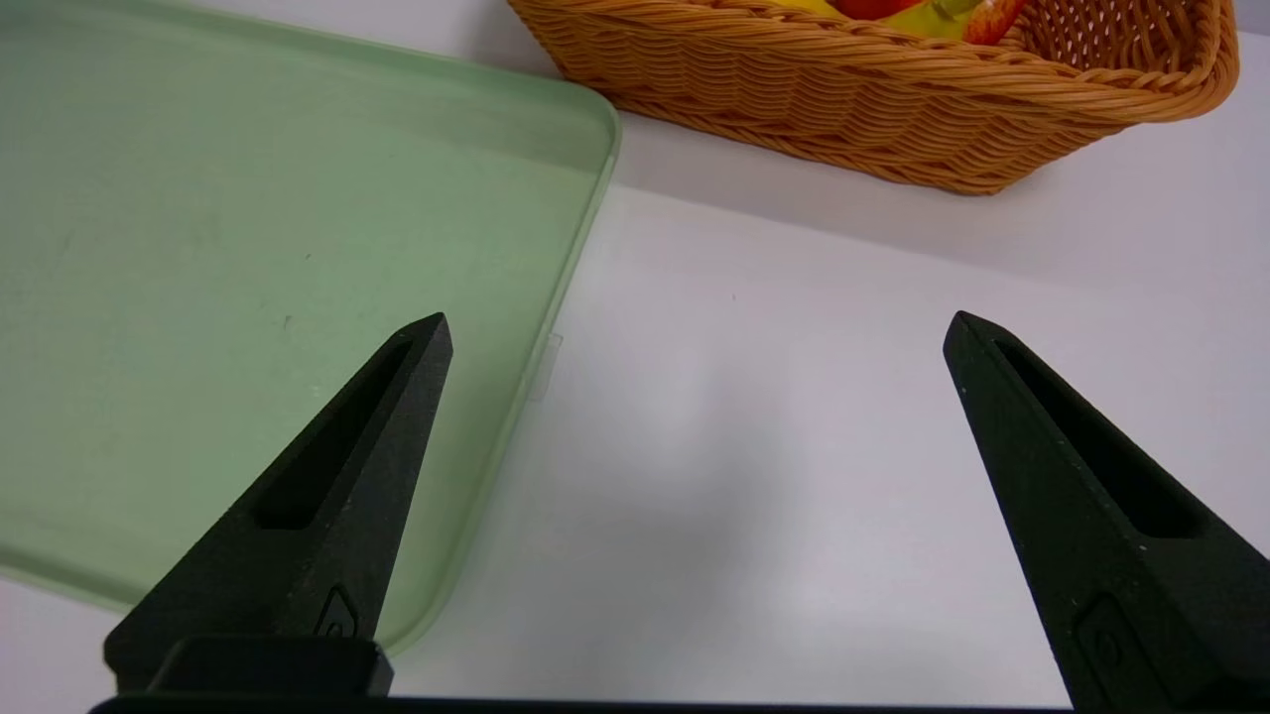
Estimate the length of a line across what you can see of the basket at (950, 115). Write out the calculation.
True size ~ 23.9 cm
Edges: (608, 97), (1224, 97)
Size in the image = 1224 - 608 = 616 px
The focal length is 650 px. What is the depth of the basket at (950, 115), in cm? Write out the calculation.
Depth = focal length * true size / size in the image = 650 * 23.9 / 616 = 25.2 cm
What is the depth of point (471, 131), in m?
0.316
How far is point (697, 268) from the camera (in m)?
0.283
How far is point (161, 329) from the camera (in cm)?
26.2
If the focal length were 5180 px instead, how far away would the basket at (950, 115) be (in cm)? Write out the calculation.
Depth = focal length * true size / size in the image = 5180 * 23.9 / 616 = 201.0 cm
